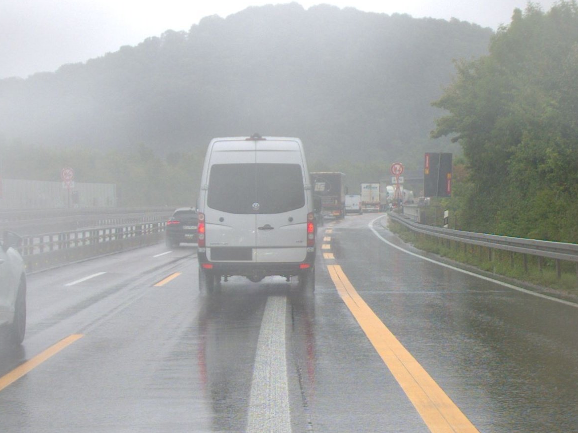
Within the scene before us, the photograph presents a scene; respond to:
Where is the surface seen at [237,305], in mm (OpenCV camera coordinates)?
(-822, 1433, 27379)

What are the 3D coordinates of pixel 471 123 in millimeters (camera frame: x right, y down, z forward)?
(8242, -4151, 76701)

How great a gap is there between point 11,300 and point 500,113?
62.2 m

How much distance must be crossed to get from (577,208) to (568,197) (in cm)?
116

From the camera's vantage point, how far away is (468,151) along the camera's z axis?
251ft

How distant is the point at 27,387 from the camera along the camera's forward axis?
14011mm

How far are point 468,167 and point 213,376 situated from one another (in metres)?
50.3

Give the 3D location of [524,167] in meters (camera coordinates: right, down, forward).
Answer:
(9.35, -1.97, 67.76)

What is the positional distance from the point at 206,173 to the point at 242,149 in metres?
0.71

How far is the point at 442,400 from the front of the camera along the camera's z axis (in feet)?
42.9

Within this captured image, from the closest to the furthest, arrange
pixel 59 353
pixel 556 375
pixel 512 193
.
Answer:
pixel 59 353
pixel 556 375
pixel 512 193

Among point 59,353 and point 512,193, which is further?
point 512,193

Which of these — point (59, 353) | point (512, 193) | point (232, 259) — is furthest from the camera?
point (512, 193)

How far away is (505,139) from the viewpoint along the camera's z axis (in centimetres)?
7457

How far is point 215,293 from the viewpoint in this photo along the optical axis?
27.4 meters

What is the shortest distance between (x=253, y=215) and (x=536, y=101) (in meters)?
43.7

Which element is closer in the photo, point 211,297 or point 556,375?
point 556,375

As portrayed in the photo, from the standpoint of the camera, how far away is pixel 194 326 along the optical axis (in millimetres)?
27396

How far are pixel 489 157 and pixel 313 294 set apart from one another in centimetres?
5385

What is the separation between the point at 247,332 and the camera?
27.4 meters

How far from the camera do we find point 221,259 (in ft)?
89.6

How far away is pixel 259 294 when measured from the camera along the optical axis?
2738cm
